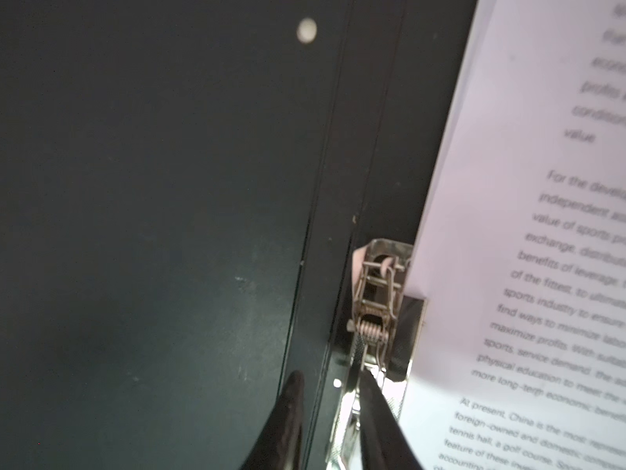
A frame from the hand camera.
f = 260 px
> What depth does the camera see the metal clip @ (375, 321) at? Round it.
~11cm
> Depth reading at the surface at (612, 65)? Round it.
~8cm
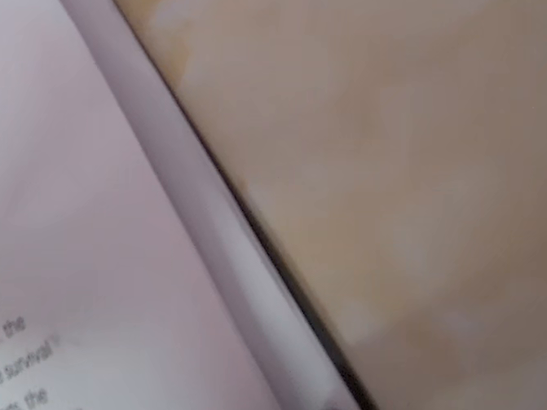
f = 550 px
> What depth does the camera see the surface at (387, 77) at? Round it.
~10cm
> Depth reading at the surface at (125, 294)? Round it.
~11cm
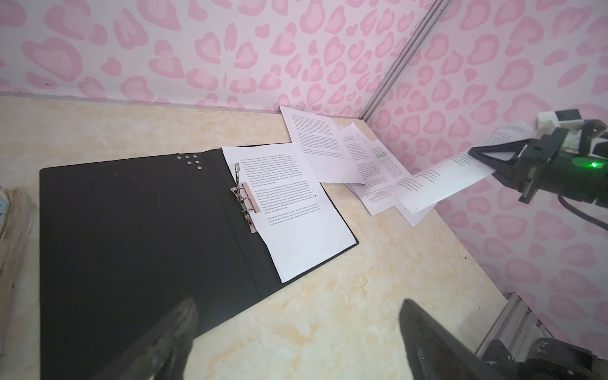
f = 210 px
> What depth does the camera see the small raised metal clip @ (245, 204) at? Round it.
~42cm
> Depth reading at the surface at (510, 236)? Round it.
~60cm
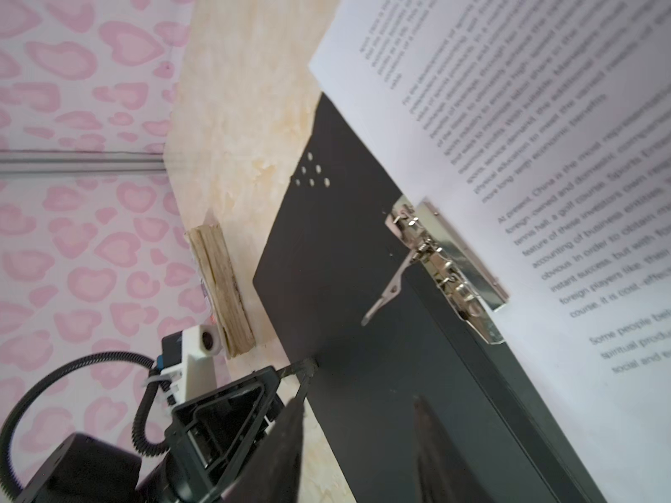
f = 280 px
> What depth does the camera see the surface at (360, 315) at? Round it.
~24cm
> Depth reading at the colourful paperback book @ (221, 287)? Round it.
~44cm
